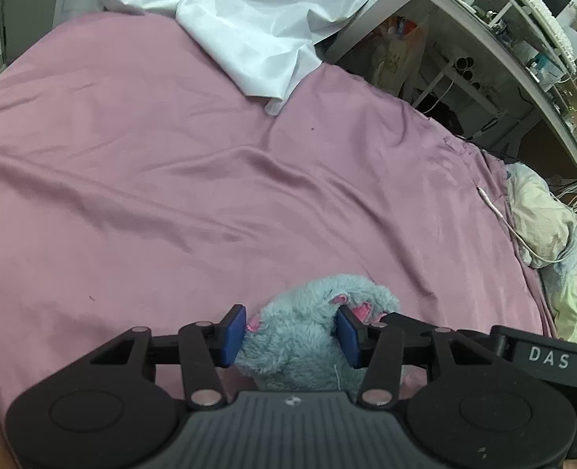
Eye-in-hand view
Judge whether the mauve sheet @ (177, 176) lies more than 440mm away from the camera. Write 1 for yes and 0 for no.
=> 0
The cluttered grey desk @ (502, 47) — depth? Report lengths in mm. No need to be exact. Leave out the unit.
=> 332
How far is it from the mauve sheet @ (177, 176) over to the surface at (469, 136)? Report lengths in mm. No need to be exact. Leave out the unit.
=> 977
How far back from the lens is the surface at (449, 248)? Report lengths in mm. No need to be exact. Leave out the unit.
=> 286
